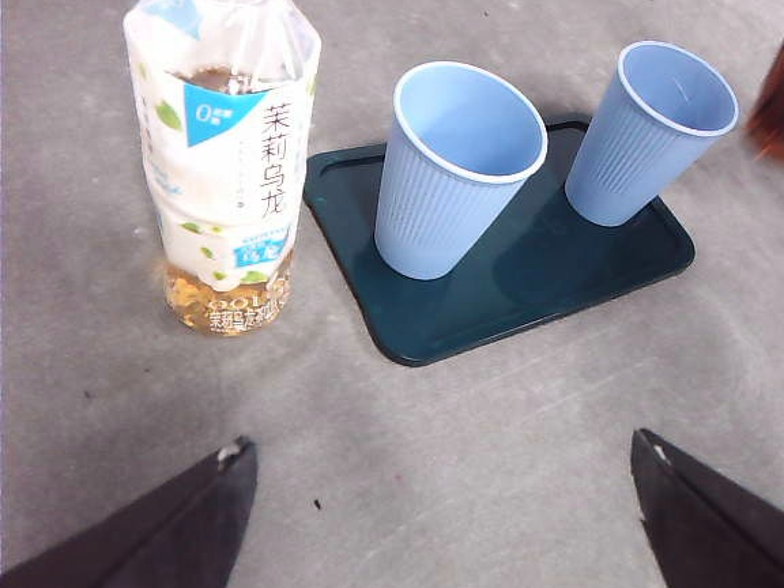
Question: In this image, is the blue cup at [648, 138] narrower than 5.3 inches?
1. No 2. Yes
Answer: 2

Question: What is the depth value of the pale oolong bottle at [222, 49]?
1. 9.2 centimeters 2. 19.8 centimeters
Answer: 2

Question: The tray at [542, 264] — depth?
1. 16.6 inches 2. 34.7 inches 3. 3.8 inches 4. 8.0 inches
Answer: 1

